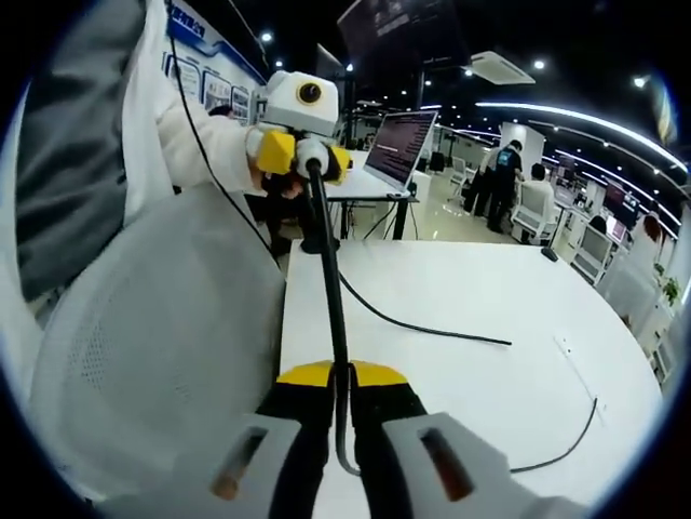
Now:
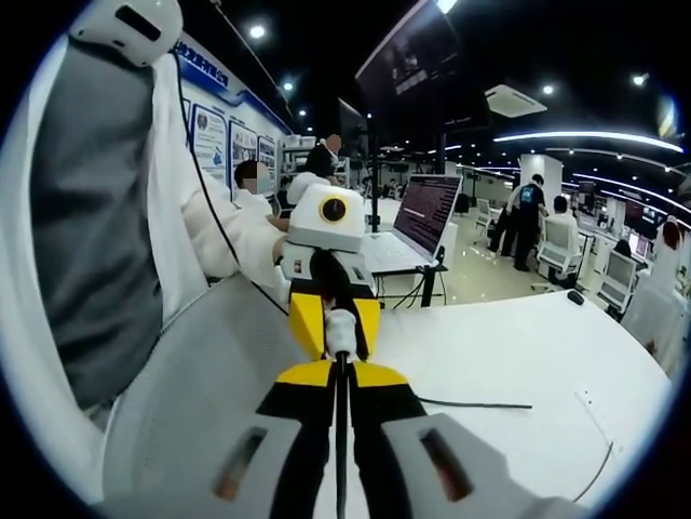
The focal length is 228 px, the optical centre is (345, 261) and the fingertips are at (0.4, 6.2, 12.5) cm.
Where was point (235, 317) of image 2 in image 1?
[201, 227]
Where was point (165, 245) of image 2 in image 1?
[136, 144]
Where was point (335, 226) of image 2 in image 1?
[310, 108]
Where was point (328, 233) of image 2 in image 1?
[303, 114]
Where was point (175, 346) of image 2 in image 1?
[134, 242]
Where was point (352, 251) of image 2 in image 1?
[324, 134]
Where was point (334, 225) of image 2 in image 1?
[309, 107]
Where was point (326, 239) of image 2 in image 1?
[300, 120]
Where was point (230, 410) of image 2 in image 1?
[187, 323]
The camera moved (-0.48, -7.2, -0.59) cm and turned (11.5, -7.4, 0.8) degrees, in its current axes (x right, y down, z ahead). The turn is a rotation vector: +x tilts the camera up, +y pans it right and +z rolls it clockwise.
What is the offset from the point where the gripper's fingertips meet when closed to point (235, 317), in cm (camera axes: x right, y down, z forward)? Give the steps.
Same point in image 1: (201, 227)
Lens distortion: too large to triangulate
Depth by eye ≈ 29.6 cm
Right of the camera ≈ -15.8 cm
Down from the camera ≈ 8.0 cm
From the fingertips = (right, down, depth) − fingertips = (-15.8, 8.0, 29.6) − (0.4, 6.2, 12.5) = (-16.2, 1.8, 17.1) cm
If I closed now, would that point be between the fingertips? no
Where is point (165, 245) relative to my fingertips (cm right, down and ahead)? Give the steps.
Same point in image 1: (136, 144)
Lens distortion: too large to triangulate
Depth by eye ≈ 20.8 cm
Right of the camera ≈ -21.2 cm
Down from the camera ≈ -1.9 cm
From the fingertips = (right, down, depth) − fingertips = (-21.2, -1.9, 20.8) − (0.4, 6.2, 12.5) = (-21.6, -8.1, 8.3) cm
If I closed now, would that point be between the fingertips? no
